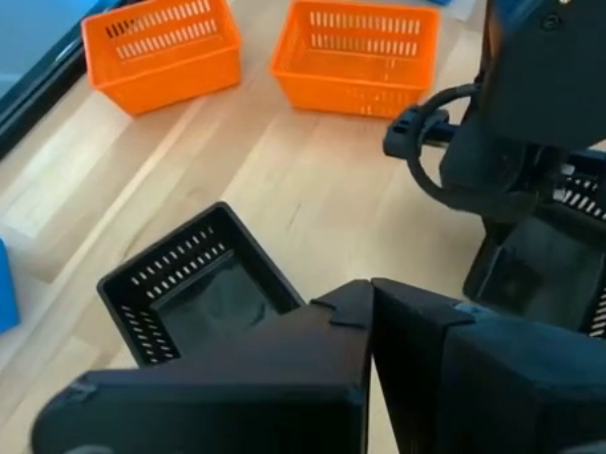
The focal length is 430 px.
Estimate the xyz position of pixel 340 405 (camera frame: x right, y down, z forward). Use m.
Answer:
(0.003, 0.015, 0.035)

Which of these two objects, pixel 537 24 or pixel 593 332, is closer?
pixel 537 24

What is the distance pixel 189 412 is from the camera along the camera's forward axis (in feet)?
0.116

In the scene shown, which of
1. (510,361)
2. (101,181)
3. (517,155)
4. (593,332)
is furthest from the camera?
(101,181)

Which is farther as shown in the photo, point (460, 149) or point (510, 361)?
point (460, 149)

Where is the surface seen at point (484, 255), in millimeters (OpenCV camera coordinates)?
(154, 24, 356)

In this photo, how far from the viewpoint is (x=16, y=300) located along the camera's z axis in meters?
0.392

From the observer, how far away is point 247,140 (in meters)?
0.466

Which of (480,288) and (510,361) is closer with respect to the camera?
(510,361)

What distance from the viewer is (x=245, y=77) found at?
1.697 ft

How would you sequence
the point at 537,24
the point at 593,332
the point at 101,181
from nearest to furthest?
the point at 537,24 → the point at 593,332 → the point at 101,181

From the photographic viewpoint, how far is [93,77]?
47.3 cm

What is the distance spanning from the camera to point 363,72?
51.2 centimetres

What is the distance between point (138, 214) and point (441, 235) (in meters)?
0.292

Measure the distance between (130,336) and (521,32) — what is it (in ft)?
1.016

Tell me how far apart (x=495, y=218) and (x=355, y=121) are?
0.795ft

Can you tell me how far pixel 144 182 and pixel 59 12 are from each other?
193.4cm

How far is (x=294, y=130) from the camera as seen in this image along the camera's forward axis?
0.469 meters

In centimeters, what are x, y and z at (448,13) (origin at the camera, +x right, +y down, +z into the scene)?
(19.1, -27.9, 55.0)

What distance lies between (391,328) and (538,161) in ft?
0.695

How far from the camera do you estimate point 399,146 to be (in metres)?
0.316

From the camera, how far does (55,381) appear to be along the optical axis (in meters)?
0.353

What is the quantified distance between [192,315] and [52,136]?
279 millimetres
